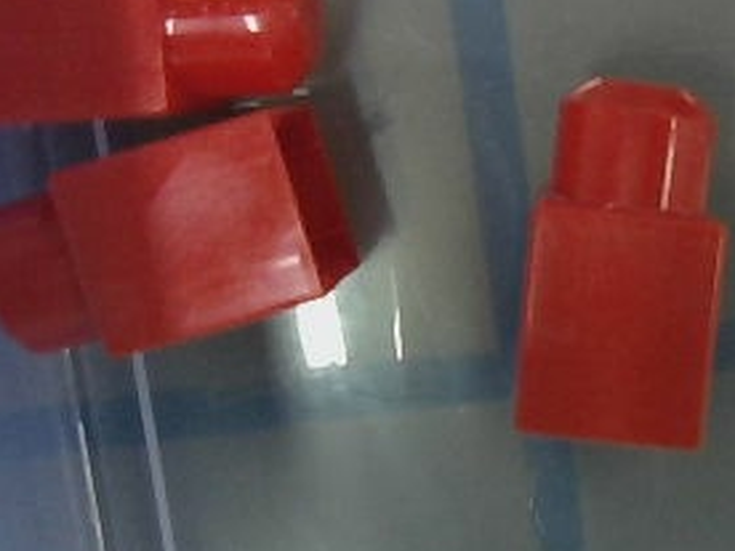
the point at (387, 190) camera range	235 millimeters.
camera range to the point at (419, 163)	234 millimeters.
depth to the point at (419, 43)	230 millimeters.
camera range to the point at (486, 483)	242 millimeters.
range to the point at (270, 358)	243 millimeters.
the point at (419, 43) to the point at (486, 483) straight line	86 millimeters.
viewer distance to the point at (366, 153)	235 millimeters.
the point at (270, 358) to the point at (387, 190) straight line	40 millimeters.
